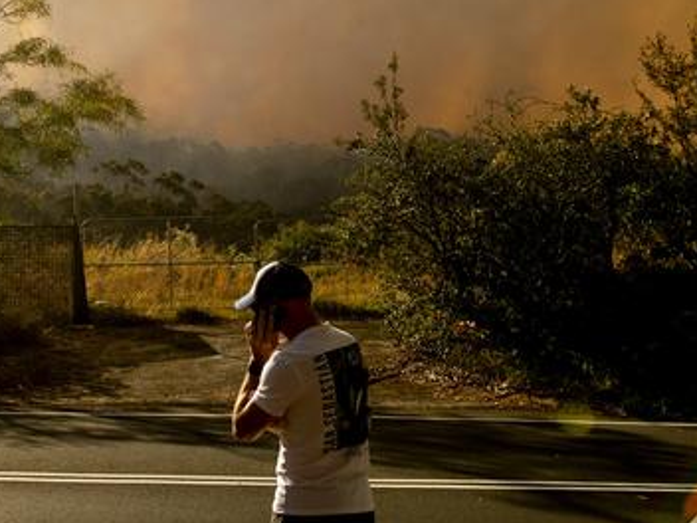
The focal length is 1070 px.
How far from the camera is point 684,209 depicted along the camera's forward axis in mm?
15152

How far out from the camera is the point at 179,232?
23561 millimetres

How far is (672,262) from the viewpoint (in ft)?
50.2

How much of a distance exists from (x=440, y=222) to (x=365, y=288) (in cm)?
651

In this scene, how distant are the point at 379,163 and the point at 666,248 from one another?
165 inches

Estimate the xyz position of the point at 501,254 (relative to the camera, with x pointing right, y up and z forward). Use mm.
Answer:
(2136, 97, 15120)

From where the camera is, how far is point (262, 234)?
912 inches

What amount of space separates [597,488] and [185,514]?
3.09m

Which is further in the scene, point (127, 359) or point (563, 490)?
point (127, 359)

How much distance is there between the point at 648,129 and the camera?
50.1ft

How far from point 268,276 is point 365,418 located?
2.00 feet

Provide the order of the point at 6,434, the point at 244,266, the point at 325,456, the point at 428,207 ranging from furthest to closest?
the point at 244,266 → the point at 428,207 → the point at 6,434 → the point at 325,456

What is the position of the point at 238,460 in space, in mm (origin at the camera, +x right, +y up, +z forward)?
(-925, -1675, 8977)

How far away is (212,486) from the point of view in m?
8.02

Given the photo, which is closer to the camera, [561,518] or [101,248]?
[561,518]

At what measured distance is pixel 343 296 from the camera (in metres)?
21.5

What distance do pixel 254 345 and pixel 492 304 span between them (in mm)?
11412

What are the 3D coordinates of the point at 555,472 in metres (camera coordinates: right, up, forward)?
(1.65, -1.68, 8.68)

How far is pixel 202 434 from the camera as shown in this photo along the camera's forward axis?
10294 millimetres

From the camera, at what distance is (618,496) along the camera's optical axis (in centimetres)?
785

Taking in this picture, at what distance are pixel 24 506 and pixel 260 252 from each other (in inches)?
625

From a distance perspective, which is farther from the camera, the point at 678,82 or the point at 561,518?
the point at 678,82

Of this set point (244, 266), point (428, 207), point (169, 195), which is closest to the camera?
point (428, 207)
